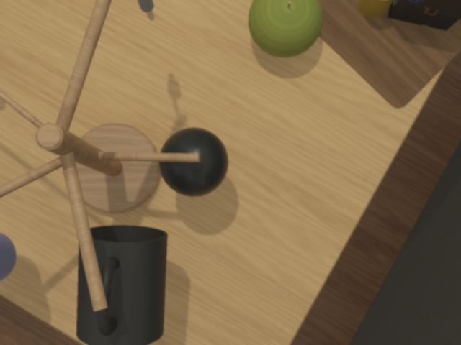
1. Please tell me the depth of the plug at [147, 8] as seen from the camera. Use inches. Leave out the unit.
19.3
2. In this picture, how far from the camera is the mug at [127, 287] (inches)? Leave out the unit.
17.7
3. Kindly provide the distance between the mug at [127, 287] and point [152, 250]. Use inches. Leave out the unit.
1.4
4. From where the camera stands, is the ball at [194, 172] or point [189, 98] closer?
ball at [194, 172]
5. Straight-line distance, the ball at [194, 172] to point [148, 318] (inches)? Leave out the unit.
5.2
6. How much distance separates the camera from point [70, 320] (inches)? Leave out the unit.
23.5
